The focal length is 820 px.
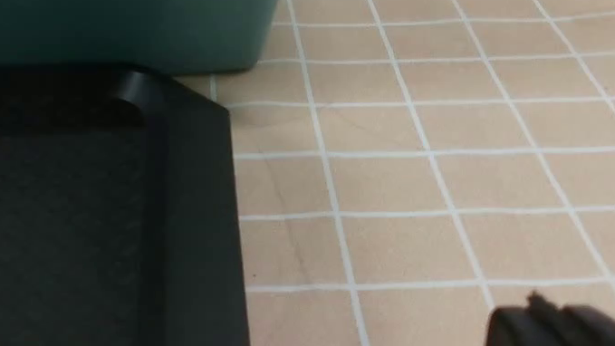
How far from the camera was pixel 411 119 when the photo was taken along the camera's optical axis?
0.39m

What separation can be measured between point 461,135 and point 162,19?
5.84 inches

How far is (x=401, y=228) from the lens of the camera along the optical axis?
33.6cm

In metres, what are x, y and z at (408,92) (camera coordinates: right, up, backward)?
(0.049, 0.040, -0.410)

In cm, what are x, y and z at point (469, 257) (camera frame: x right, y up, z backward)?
(6.3, -3.3, -32.6)

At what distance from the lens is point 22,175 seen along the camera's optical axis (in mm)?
343

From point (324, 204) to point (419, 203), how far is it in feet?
0.13

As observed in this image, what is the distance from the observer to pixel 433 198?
0.35 metres

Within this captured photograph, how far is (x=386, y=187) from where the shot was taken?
35.4 centimetres

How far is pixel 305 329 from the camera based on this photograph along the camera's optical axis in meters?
0.29

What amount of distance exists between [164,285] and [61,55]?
17.2cm

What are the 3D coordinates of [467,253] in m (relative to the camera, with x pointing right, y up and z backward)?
(0.062, -0.031, -0.328)

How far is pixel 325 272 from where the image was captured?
0.32m

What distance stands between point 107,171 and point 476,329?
6.45 inches

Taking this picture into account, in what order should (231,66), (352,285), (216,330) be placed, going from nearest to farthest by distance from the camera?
1. (216,330)
2. (352,285)
3. (231,66)

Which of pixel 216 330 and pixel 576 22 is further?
pixel 576 22

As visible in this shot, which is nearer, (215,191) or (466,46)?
(215,191)

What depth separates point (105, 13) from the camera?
0.37m

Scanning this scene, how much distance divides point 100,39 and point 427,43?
6.86 inches

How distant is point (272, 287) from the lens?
0.31 meters

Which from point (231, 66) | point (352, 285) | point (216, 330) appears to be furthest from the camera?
point (231, 66)

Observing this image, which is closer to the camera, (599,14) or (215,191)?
(215,191)

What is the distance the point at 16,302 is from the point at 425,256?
15.4 cm
